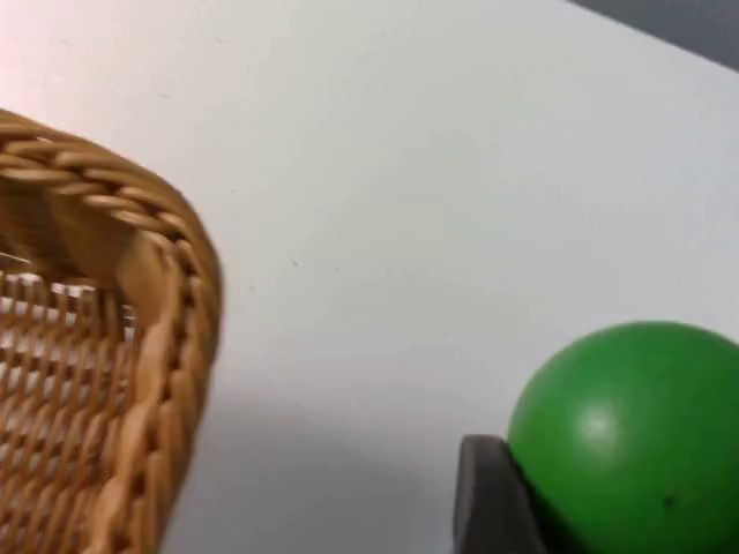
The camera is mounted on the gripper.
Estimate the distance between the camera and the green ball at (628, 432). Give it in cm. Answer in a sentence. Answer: That's 9.6 cm.
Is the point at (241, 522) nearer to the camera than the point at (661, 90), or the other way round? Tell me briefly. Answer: The point at (241, 522).
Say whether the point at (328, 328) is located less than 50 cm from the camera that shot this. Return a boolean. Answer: True
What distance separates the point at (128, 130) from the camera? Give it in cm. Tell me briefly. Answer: Somewhere near 32.7 cm.
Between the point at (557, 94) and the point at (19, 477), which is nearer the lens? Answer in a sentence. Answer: I'd say the point at (19, 477).
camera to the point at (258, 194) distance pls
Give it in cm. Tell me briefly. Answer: Maybe 32.0 cm.
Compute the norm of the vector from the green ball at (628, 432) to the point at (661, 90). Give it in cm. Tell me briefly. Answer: About 28.3 cm.
